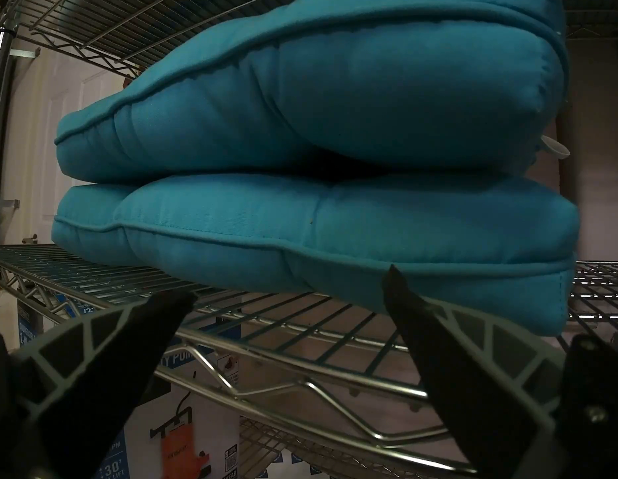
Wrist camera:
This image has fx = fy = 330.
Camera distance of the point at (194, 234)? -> around 206 mm
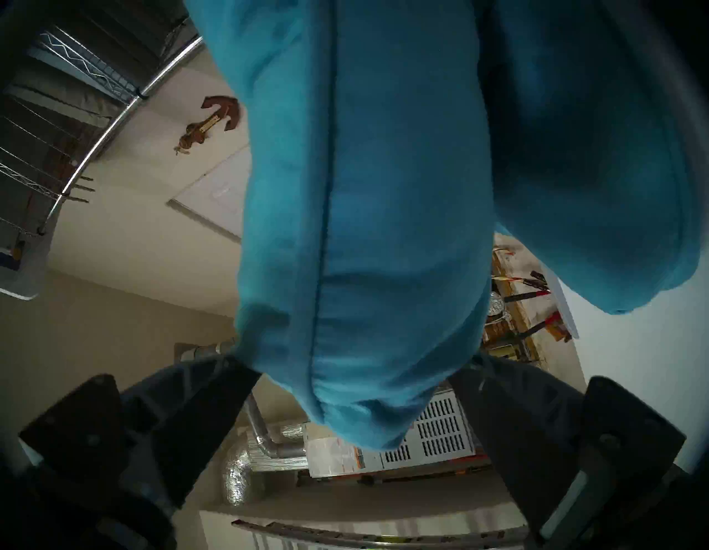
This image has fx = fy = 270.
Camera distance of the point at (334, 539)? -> around 1208 mm
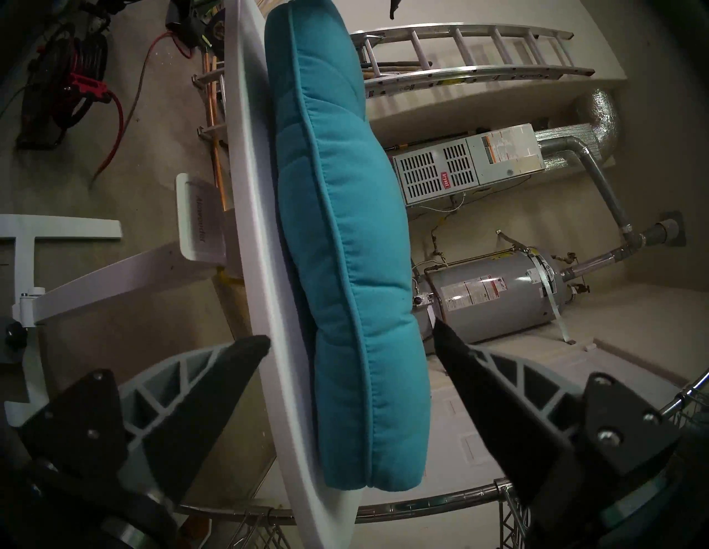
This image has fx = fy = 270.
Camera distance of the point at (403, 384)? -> around 180 mm
